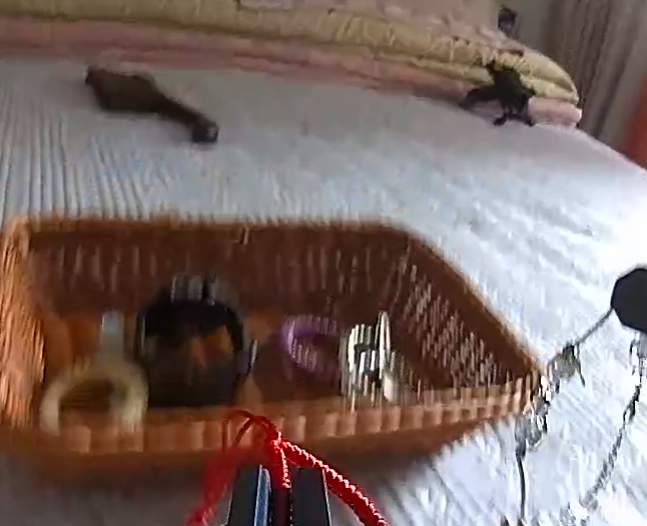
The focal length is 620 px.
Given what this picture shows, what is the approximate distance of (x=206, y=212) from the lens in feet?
1.825

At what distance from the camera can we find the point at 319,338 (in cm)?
36.7

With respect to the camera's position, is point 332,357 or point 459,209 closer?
point 332,357

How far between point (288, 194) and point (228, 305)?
32.8 centimetres

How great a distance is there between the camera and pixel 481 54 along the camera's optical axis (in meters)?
1.427

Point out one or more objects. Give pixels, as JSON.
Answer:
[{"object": "black hair tie", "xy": [194, 337]}, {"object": "red cord bracelet", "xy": [360, 512]}, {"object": "purple ring", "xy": [302, 345]}, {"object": "cream bangle", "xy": [94, 402]}, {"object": "wicker basket", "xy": [19, 337]}]

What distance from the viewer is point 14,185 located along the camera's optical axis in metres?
0.520

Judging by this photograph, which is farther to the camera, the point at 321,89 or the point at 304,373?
the point at 321,89

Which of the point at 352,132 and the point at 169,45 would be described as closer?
the point at 352,132

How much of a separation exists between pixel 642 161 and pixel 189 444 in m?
2.213

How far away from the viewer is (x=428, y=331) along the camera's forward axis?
0.401m

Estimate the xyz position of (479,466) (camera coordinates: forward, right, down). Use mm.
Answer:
(340, 92, 117)

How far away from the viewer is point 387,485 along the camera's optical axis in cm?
31.1

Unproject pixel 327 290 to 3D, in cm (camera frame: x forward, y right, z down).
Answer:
(43.2, 0.2, 1.9)

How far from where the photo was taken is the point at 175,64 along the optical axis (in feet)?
3.689

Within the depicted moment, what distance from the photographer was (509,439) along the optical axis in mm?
370

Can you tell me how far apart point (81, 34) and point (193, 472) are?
3.284 feet
